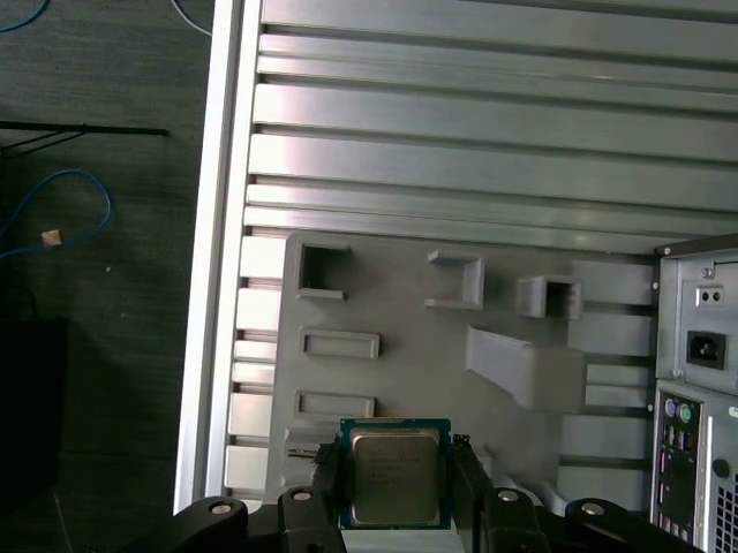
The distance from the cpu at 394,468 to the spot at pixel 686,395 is 0.265 m.
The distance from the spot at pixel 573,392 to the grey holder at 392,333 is 0.157 m.
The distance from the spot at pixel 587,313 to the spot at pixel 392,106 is 0.222 m.
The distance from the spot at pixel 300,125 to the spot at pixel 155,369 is 1.036 m.
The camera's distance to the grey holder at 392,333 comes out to 0.342 m.
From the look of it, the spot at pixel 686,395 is 0.310 m from the camera.
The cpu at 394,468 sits 0.149 m from the camera.
